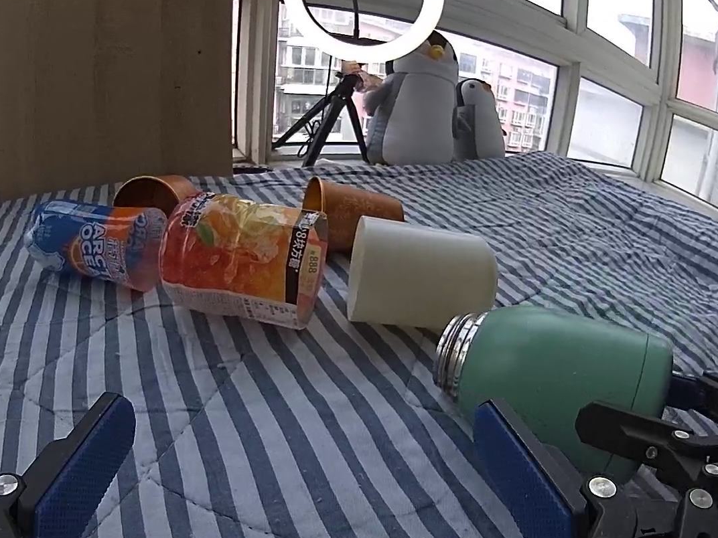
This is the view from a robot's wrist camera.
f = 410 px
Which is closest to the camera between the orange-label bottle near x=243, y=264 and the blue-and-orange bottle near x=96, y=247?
Looks like the orange-label bottle.

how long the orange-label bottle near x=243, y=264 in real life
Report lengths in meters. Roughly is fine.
Best guess, 0.11 m.

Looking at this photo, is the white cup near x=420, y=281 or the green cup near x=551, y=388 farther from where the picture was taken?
That's the white cup.

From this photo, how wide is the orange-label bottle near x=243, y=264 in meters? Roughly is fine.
About 0.07 m.

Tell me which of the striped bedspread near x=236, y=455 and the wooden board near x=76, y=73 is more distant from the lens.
The wooden board is the more distant one.

